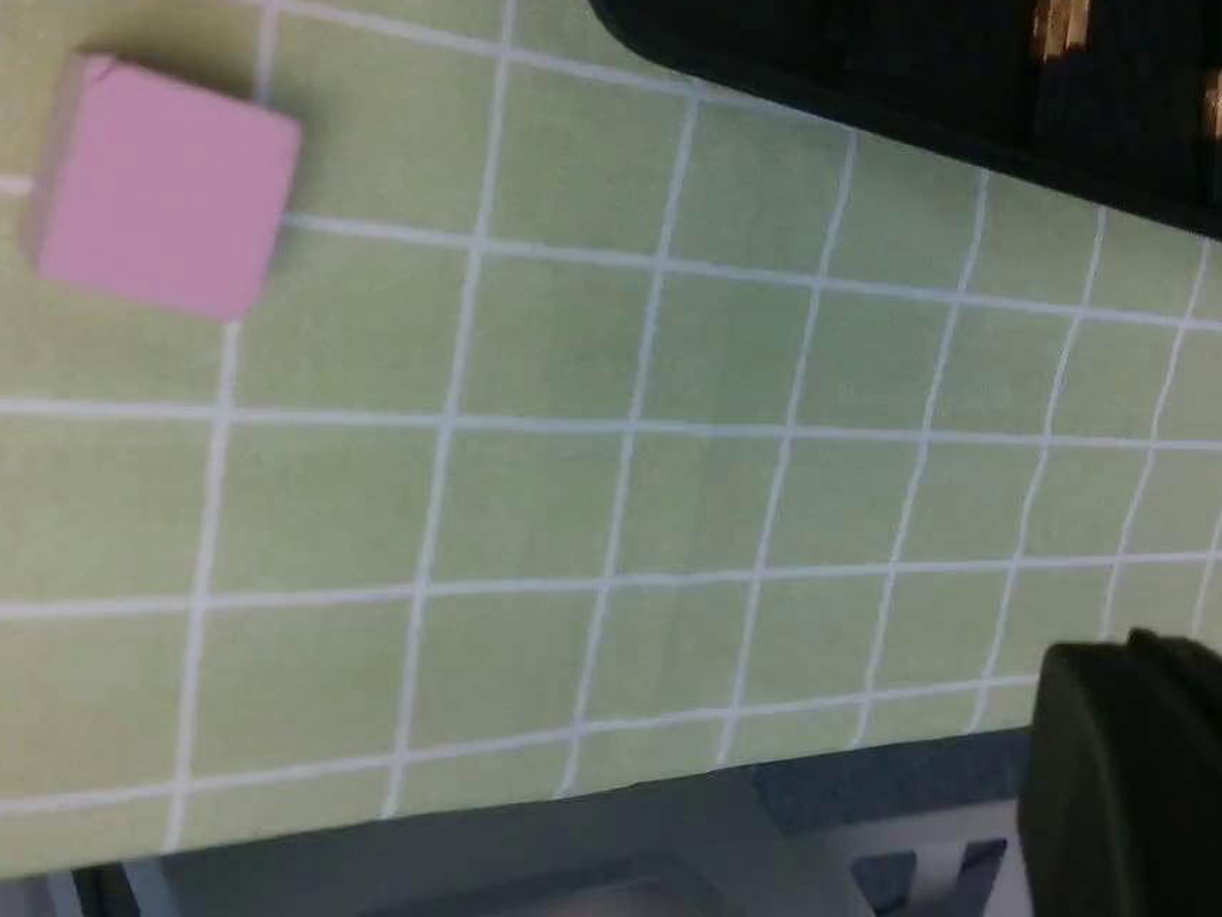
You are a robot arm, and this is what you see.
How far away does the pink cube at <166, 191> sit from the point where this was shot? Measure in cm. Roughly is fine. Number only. 21
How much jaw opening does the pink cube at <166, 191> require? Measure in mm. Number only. 41
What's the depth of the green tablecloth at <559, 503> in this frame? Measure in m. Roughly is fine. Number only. 0.30
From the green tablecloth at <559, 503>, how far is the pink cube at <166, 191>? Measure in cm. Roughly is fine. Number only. 12
